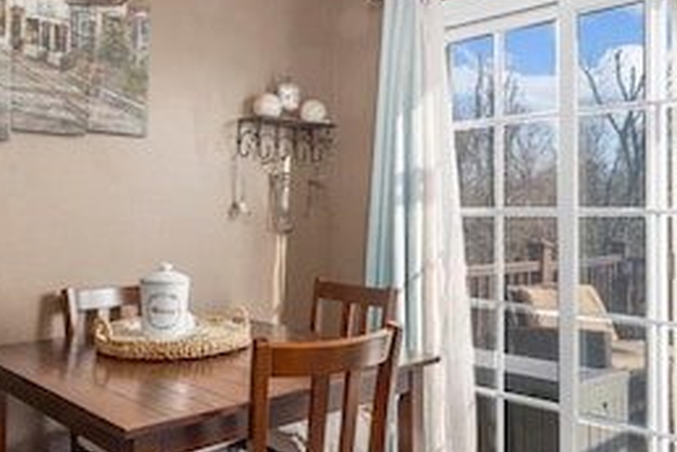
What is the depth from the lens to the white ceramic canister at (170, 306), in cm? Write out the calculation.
Edge pixels: (167, 263), (167, 339)
Real size parallel to the image plane ≈ 23.7 cm
Apparent size = 339 - 263 = 76 px
Focal length ≈ 680 px
Depth = focal length · real size / apparent size = 680 · 23.7 / 76 = 212.1 cm
